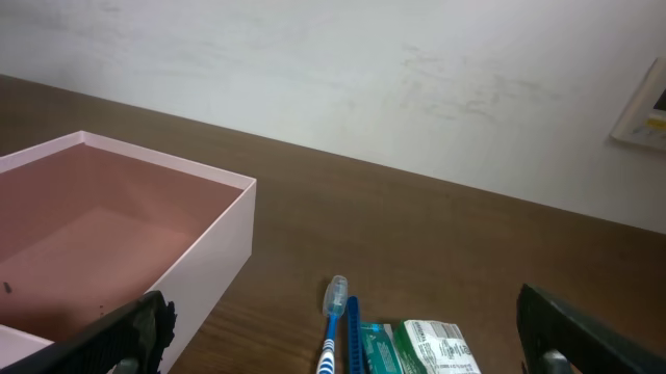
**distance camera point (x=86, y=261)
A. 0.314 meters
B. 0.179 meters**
A.

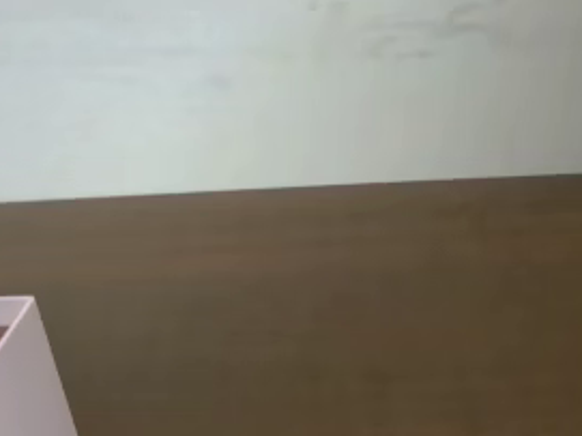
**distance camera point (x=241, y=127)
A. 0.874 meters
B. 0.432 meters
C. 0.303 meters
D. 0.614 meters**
D.

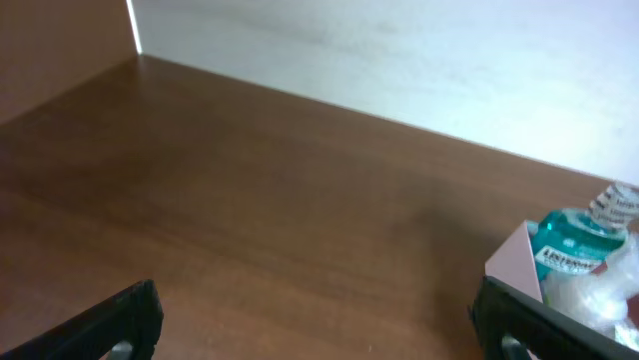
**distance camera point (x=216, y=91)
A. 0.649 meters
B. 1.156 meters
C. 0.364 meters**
A.

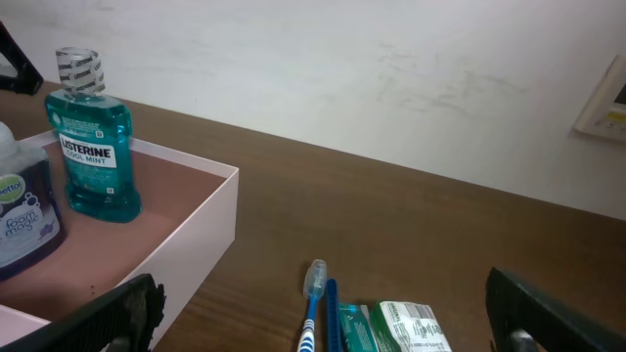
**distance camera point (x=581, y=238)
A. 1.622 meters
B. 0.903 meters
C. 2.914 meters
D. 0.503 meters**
D.

